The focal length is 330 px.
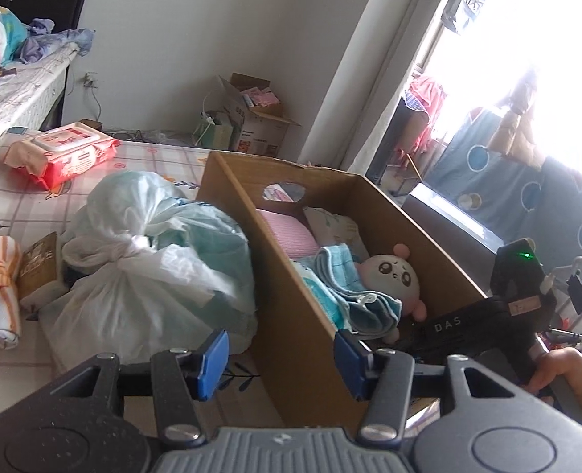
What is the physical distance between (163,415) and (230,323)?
0.22 meters

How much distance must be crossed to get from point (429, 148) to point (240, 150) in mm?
1729

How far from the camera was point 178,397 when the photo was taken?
2.74 inches

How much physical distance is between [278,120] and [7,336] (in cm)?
186.8

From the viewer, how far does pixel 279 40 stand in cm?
191.3

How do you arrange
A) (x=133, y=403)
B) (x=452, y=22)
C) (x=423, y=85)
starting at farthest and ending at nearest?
(x=423, y=85), (x=452, y=22), (x=133, y=403)

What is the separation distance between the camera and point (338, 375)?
0.749 feet

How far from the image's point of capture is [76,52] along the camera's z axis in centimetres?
124.4

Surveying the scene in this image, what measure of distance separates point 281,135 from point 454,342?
1.89m

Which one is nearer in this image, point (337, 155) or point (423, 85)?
point (337, 155)

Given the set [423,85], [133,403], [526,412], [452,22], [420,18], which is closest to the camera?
[526,412]

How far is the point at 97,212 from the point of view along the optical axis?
0.28 metres

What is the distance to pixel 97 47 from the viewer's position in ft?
4.73

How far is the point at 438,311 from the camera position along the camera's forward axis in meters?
0.45

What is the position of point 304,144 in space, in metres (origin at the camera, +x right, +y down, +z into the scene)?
(0.079, -0.522, 1.839)

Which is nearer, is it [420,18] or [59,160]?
[59,160]

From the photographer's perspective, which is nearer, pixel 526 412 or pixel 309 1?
pixel 526 412

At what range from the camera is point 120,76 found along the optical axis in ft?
5.33

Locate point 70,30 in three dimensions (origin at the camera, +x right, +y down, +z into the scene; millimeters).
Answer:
(-1134, -1106, 1197)

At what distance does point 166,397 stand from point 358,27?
186.2 cm

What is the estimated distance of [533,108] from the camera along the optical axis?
1.46 m

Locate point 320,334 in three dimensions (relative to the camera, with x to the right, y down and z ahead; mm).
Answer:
(23, 74, 245)

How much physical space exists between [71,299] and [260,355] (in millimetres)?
190
